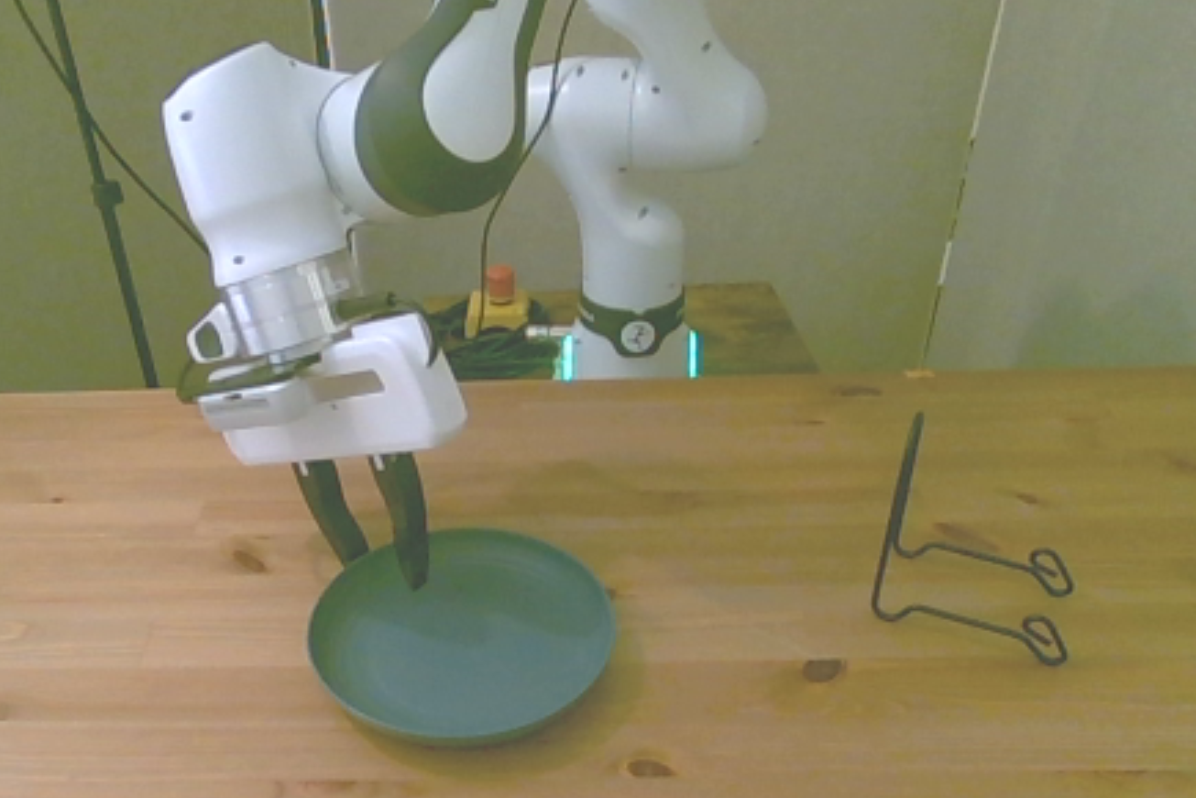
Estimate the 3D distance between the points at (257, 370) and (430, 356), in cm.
13.4
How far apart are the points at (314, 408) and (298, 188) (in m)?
0.138
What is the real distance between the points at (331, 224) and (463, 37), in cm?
13.8
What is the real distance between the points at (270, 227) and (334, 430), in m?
0.133
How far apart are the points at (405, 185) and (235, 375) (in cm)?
19.0
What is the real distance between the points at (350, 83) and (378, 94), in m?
0.060
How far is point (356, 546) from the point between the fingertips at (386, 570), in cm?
3.3
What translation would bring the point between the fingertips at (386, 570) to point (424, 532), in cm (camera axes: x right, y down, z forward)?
2.8, -2.8, -2.9
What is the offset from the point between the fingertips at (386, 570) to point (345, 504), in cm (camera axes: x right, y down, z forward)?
-3.0, -4.5, 1.1
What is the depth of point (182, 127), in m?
0.621
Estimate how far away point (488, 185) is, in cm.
61.6
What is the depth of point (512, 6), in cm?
62.2
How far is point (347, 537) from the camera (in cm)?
75.1
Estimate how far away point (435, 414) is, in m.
0.635
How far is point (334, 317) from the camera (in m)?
0.654
